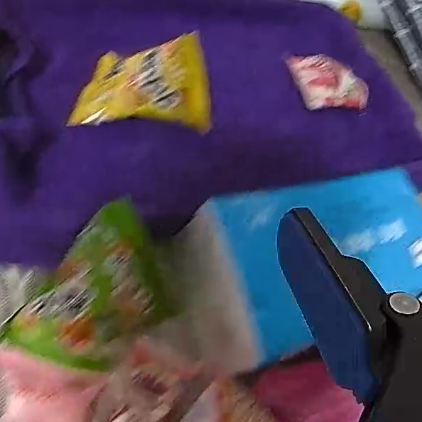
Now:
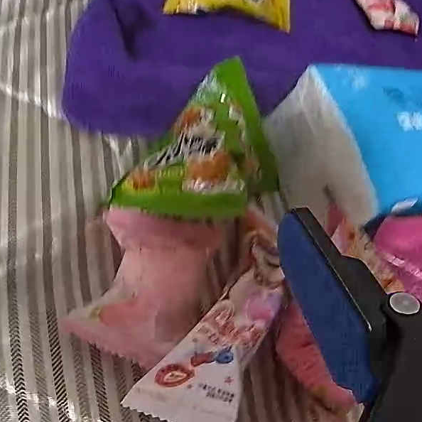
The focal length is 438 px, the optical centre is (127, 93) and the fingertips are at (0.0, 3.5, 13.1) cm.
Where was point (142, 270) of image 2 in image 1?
[22, 411]
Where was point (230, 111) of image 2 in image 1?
[107, 264]
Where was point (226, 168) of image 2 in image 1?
[91, 331]
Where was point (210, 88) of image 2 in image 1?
[92, 235]
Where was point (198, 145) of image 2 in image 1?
[69, 303]
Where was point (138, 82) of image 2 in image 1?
[33, 211]
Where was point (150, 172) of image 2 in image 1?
[33, 316]
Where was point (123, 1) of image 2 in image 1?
[17, 129]
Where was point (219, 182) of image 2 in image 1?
[84, 343]
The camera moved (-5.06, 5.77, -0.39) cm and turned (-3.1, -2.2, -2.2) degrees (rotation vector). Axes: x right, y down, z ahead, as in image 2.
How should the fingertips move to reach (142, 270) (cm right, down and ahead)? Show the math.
In image 1: (22, 411)
Lens distortion: too large to triangulate
Estimated depth ≈ 16.1 cm
Right of the camera ≈ 0.6 cm
Down from the camera ≈ 6.9 cm
From the fingertips = (right, down, depth) − fingertips = (0.6, 6.9, 16.1) − (0.0, 3.5, 13.1) = (0.6, 3.4, 3.0) cm
Would closing now pinch that exact spot? no
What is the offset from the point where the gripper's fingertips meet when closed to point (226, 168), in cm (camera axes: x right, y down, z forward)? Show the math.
In image 1: (91, 331)
Lens distortion: too large to triangulate
Estimated depth ≈ 16.6 cm
Right of the camera ≈ 3.9 cm
Down from the camera ≈ 3.0 cm
From the fingertips = (right, down, depth) − fingertips = (3.9, 3.0, 16.6) − (0.0, 3.5, 13.1) = (3.9, -0.5, 3.5) cm
Would closing now pinch that exact spot? no
